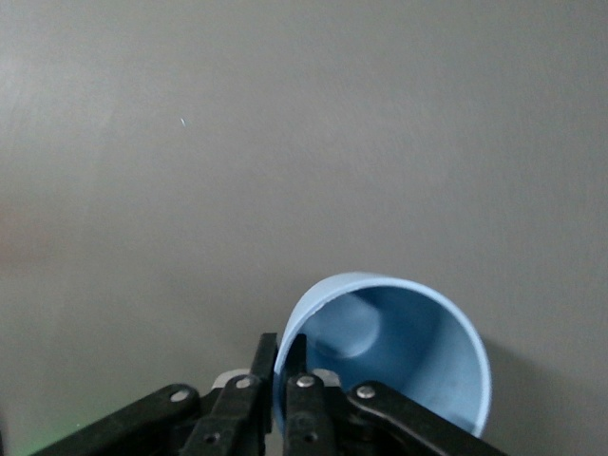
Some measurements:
| point (466, 281) range from camera (centimetres) | 20.9 |
| measured depth of point (118, 89) (centimetres) | 43.9 |
| point (401, 168) vs point (278, 275) nearer | point (401, 168) |
| estimated 3D distance, point (429, 222) to point (475, 347) (centimetres) | 9.7 |
| point (429, 222) distance from viewpoint (centimetres) | 22.5 |
